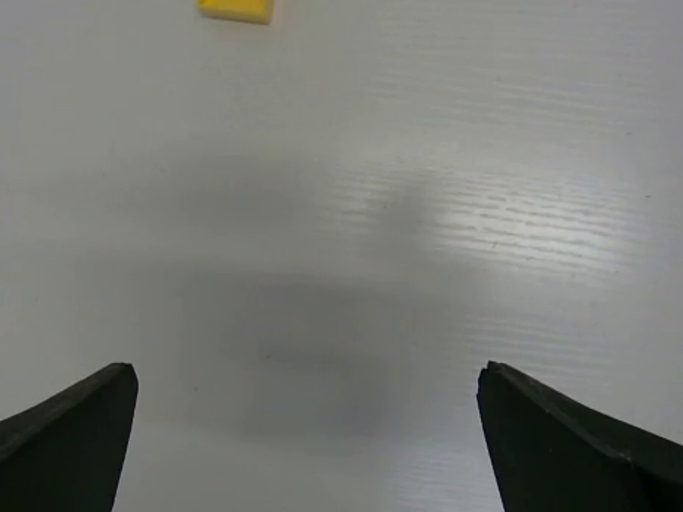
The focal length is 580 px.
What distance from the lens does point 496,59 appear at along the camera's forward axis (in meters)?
0.26

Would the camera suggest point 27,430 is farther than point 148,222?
No

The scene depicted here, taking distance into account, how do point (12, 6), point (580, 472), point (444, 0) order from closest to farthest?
point (580, 472) → point (444, 0) → point (12, 6)

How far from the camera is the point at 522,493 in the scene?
11.8cm

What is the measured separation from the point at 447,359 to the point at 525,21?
15.2cm

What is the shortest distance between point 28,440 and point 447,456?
21.9cm

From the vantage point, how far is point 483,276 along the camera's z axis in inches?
10.49

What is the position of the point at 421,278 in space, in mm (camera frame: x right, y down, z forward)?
(36, 10, 269)

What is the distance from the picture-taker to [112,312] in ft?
0.94

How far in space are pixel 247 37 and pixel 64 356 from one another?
18.2 centimetres

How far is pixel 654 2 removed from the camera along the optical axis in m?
0.25

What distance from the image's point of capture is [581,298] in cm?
26.3

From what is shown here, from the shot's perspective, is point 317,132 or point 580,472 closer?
point 580,472

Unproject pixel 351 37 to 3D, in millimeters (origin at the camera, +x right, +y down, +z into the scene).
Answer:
(4, -97, 266)

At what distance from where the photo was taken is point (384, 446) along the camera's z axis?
0.28 metres

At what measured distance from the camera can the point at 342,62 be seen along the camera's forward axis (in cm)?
26.7

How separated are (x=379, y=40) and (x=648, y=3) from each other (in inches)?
4.42

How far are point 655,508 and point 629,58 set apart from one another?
0.23 meters

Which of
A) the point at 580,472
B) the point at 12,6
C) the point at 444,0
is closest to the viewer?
the point at 580,472

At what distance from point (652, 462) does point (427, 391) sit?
7.58 inches

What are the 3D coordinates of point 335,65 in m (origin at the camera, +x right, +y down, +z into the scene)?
(-0.003, -0.086, 0.268)

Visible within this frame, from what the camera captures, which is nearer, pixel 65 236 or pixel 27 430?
pixel 27 430

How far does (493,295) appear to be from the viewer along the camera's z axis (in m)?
0.27
